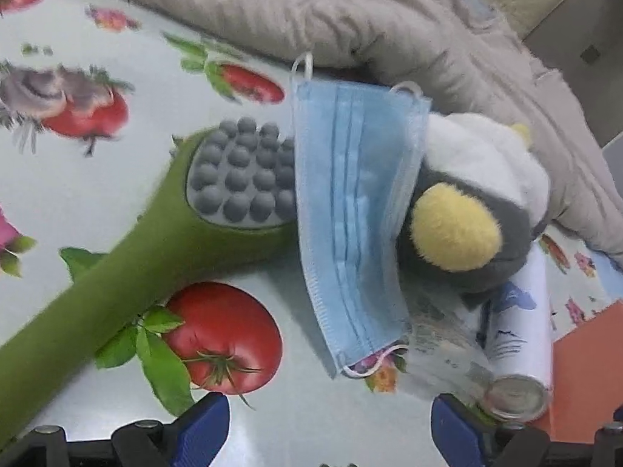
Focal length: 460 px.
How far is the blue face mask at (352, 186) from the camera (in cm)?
28.1
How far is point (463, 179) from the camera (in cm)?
30.1
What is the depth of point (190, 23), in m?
0.383
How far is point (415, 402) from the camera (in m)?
0.300
